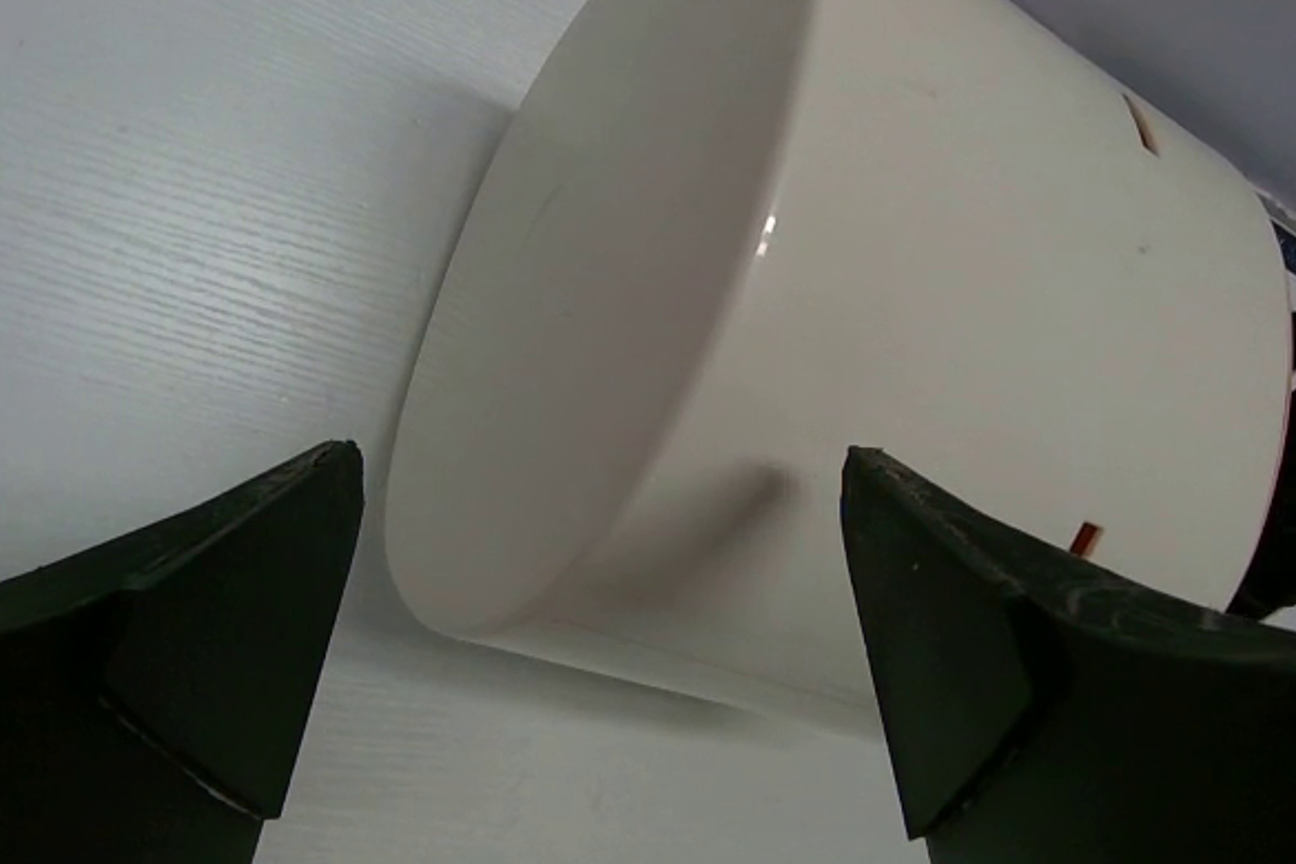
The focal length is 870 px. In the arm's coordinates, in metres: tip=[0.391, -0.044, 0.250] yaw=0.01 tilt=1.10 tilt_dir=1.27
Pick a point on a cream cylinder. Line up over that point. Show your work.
Cream cylinder: pixel (809, 204)
Going straight down, the gripper lands at: (322, 475)
Error right in the picture ~ 0.032 m
Error up in the picture ~ 0.046 m
Picture right, in the arm's axes = (cos(yaw), sin(yaw)) = (cos(0.01), sin(0.01)) = (1.000, 0.010)
Picture up, in the arm's axes = (-sin(yaw), cos(yaw)) = (-0.010, 1.000)
Move = error right * picture right + error up * picture up = 0.032 * (1.000, 0.010) + 0.046 * (-0.010, 1.000) = (0.032, 0.046) m
Target = tip + move = (0.391, -0.044) + (0.032, 0.046) = (0.423, 0.002) m
Distance to move = sqrt(0.032**2 + 0.046**2) = 0.056 m
Already lined up (within 0.02 m)? 0.056 >= 0.02, so no
